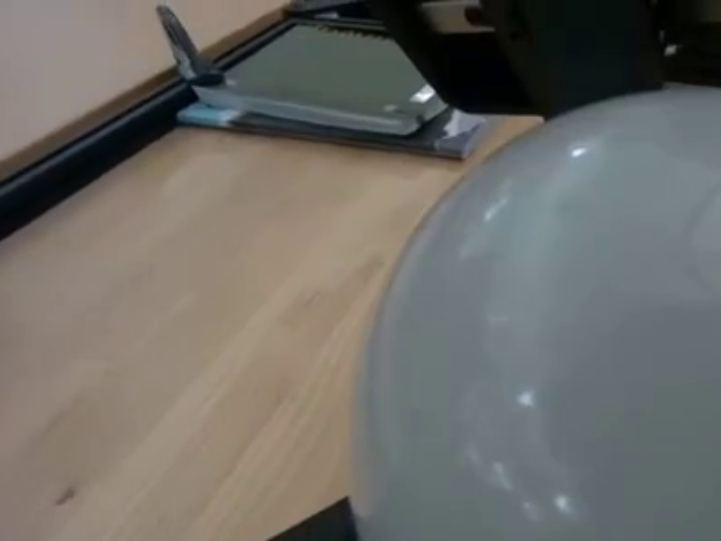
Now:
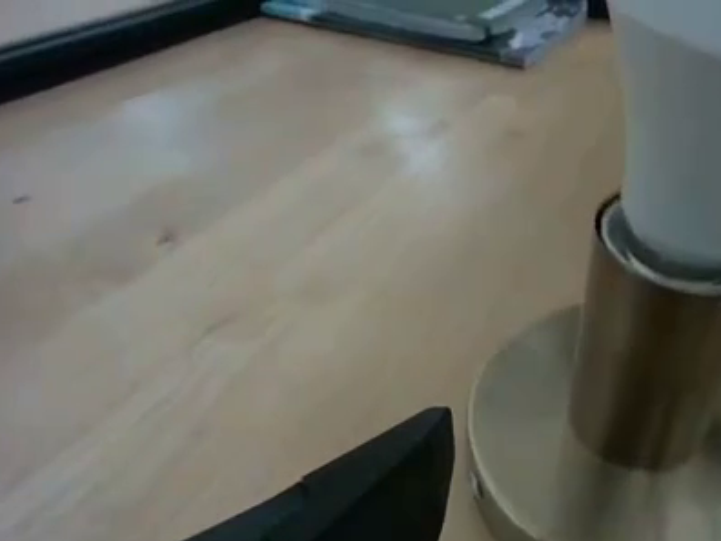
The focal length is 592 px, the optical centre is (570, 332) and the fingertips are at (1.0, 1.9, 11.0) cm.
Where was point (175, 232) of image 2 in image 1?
[81, 483]
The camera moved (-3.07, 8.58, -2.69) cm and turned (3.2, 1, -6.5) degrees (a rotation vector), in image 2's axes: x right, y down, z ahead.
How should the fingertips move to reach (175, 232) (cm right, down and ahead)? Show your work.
Match in image 1: (81, 483)
Lens distortion: small
With the camera's turn undone = (81, 483) rotated by (-3.2, -1, 6.5) degrees = (40, 462)
Shift in y = 462 - 232 = 230 px
Pixels from centre = 462 - 332 = 130 px
Depth = (focal length * move down - pixels from centre * move ahead) / shift = (592 * 8.58 - 130 * (-2.69)) / 230 = (5079.36 - (-349.7)) / 230 = 5429.06 / 230 = 23.6 cm
Right of the camera ≈ -16.0 cm
Down from the camera ≈ -4.1 cm
Offset = (right, down, depth) - fingertips = (-16.0, -4.1, 23.6) - (1.0, 1.9, 11.0) = (-17.0, -6.0, 12.6) cm
Between the fingers? no
